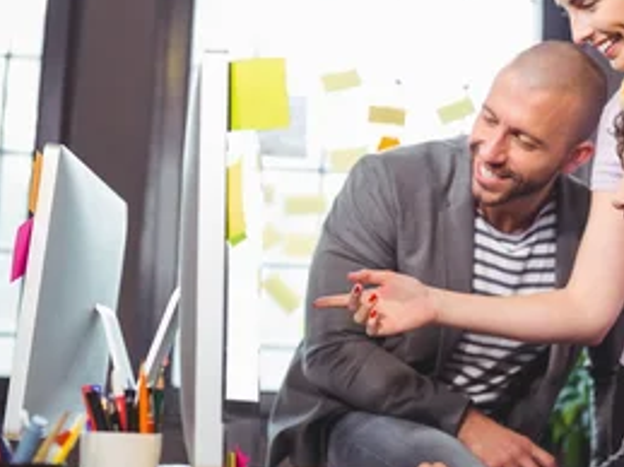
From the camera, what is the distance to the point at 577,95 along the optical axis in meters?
2.13

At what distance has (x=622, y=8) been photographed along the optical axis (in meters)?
1.85

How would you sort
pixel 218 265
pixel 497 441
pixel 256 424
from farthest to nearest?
pixel 256 424
pixel 497 441
pixel 218 265

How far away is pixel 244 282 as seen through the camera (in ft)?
5.68

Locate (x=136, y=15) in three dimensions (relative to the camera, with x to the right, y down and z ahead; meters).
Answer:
(-0.47, -0.59, 3.90)

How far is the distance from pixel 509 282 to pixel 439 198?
17 centimetres

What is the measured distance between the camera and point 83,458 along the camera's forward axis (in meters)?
1.12

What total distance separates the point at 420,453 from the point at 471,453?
2.6 inches

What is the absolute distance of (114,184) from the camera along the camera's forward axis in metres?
3.82

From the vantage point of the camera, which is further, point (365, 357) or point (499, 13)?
point (499, 13)

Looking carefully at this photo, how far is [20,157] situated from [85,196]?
2424 millimetres

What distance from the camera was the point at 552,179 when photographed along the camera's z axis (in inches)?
86.9

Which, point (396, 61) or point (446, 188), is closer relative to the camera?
point (446, 188)

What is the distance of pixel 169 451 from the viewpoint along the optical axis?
12.2 feet

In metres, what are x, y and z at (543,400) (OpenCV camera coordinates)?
(0.35, 0.25, 2.14)

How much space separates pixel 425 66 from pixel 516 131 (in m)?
1.96

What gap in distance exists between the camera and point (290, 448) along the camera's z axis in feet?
7.06

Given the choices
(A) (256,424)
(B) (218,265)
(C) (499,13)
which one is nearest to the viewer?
(B) (218,265)

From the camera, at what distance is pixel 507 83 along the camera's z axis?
7.01ft

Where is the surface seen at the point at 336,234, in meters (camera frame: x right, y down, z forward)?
(0.04, 0.00, 2.19)

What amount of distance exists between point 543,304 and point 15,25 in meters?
2.52

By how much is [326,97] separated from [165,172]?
0.50m

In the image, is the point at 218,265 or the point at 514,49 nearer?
the point at 218,265
